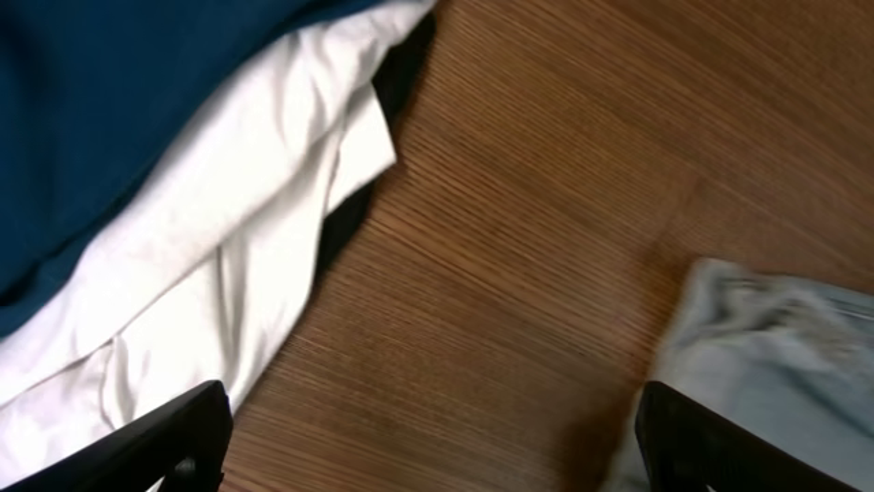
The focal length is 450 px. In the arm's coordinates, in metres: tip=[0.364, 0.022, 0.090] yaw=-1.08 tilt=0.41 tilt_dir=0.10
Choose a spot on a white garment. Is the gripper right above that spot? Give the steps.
White garment: pixel (171, 315)
Going straight down, the gripper lands at: (397, 306)
Gap right in the image ~ -0.083 m
Gap up in the image ~ 0.004 m
Image right, in the arm's axes = (cos(yaw), sin(yaw)) = (cos(-1.08), sin(-1.08)) = (0.471, -0.882)
Image up, in the arm's axes = (-sin(yaw), cos(yaw)) = (0.882, 0.471)
Move = gap right * image right + gap up * image up = -0.083 * (0.471, -0.882) + 0.004 * (0.882, 0.471) = (-0.036, 0.075) m
New position = tip + move = (0.364, 0.022) + (-0.036, 0.075) = (0.328, 0.097) m
Distance to move = sqrt((-0.036)**2 + 0.075**2) = 0.083 m
Lined up (within 0.02 m)? 0.083 >= 0.02, so no
